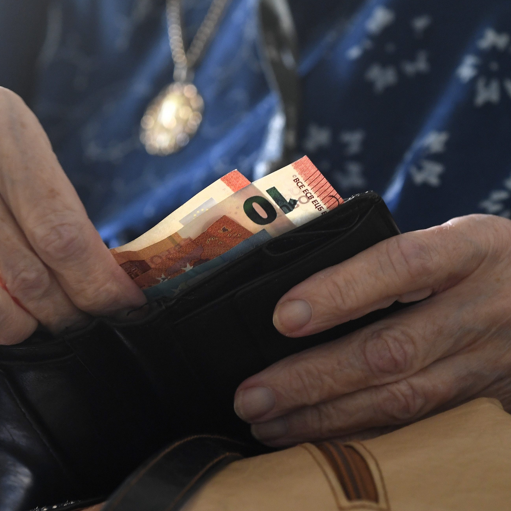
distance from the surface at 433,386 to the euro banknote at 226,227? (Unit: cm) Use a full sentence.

The vector from the surface at 433,386 to the euro banknote at 226,227 has a length of 9.4 centimeters.

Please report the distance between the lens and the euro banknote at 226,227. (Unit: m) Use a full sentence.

The distance from the camera to the euro banknote at 226,227 is 0.236 meters.

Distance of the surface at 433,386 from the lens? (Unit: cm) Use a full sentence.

In camera coordinates, the surface at 433,386 has a depth of 24.2 centimeters.

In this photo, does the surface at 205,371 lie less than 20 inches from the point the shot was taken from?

yes

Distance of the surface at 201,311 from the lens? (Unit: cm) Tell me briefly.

The surface at 201,311 sits 23.0 centimeters from the camera.

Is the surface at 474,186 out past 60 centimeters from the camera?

no

